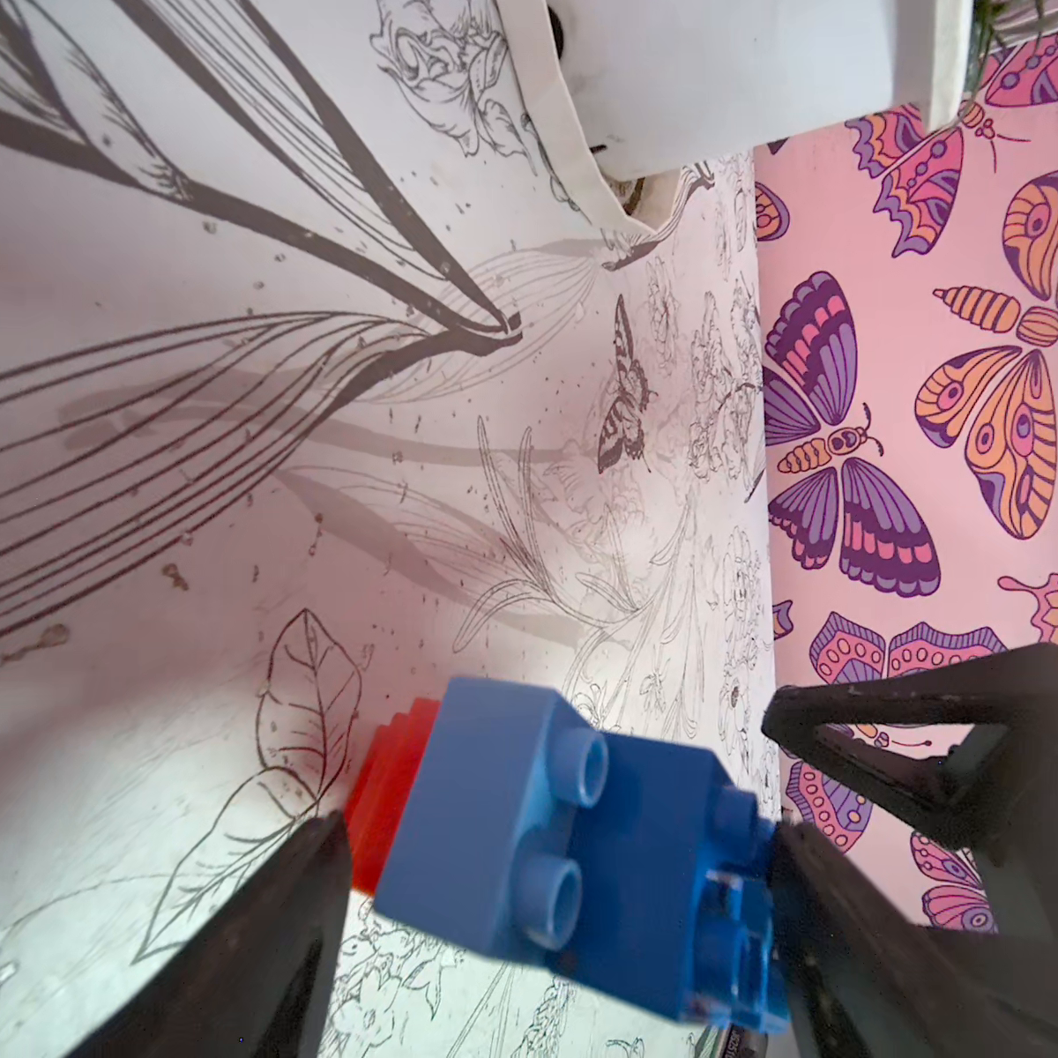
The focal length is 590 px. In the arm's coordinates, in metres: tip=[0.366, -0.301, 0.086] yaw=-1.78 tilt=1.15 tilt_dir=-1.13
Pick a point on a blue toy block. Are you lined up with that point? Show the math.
Blue toy block: pixel (502, 825)
Where the gripper would land, going straight down: (563, 855)
Error right in the image ≈ -0.021 m
Error up in the image ≈ 0.011 m
Image right, in the arm's axes = (cos(yaw), sin(yaw)) = (cos(-1.78), sin(-1.78)) = (-0.208, -0.978)
Image up, in the arm's axes = (-sin(yaw), cos(yaw)) = (0.978, -0.208)
Move = error right · image right + error up · image up = -0.021 · (-0.208, -0.978) + 0.011 · (0.978, -0.208) = (0.015, 0.018) m
New position = tip + move = (0.366, -0.301) + (0.015, 0.018) = (0.381, -0.283) m
Length of the move = √(0.015² + 0.018²) = 0.023 m
Lined up (within 0.02 m)? 0.023 ≥ 0.02, so no
